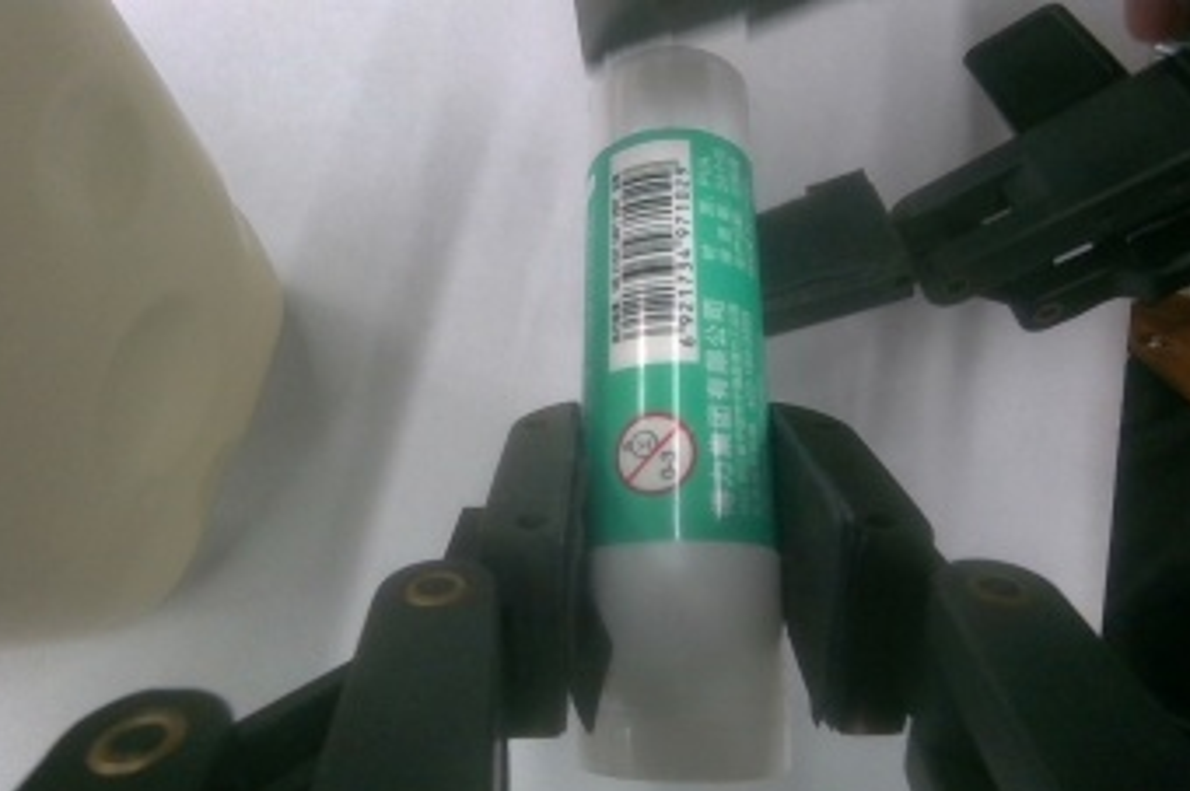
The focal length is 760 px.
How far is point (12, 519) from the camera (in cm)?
8.6
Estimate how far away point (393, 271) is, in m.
0.165
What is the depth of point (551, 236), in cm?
17.2
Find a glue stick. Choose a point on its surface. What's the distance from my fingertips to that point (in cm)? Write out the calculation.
Where the fingertips would meet: pixel (667, 470), depth ≈ 11.4 cm
Glue stick: pixel (687, 726), depth ≈ 7.1 cm
Ahead = object depth − fingertip depth = 7.1 − 11.4 = -4.3 cm
Right of the fingertips ≈ -0.2 cm
Down from the fingertips ≈ 2.1 cm
Distance = √(ahead² + right² + down²) = √((-4.3)² + (-0.2)² + 2.1²) = 4.8 cm
